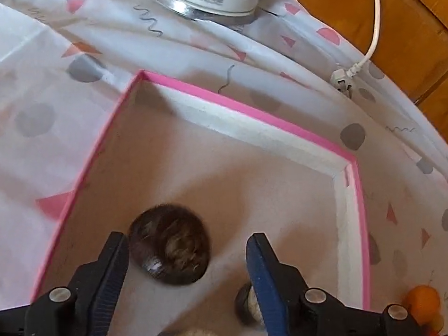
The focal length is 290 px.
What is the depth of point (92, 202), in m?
0.15
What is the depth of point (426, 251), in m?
0.23
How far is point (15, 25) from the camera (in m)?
0.22
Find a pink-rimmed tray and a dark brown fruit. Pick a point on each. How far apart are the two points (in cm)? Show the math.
Pink-rimmed tray: at (94, 164), depth ~ 15.1 cm
Dark brown fruit: at (170, 245), depth ~ 13.8 cm
Difference in the image plane ~ 5.7 cm
Depth difference = 15.1 - 13.8 = 1.3 cm
Straight-line distance = sqrt(difference in the image plane**2 + depth difference**2) = sqrt(5.7**2 + 1.3**2) = 5.8 cm
